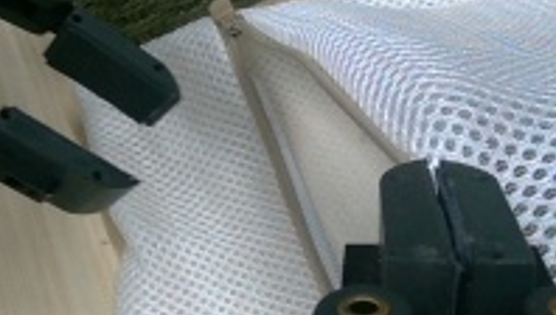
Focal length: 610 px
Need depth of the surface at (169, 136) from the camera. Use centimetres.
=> 26.7cm.
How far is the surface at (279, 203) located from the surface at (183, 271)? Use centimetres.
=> 4.3cm.
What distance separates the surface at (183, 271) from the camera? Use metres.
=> 0.234m.
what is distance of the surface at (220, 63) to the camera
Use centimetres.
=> 27.5cm.
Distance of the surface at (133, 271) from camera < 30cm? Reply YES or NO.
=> YES.
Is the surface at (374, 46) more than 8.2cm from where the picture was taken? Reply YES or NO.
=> YES.
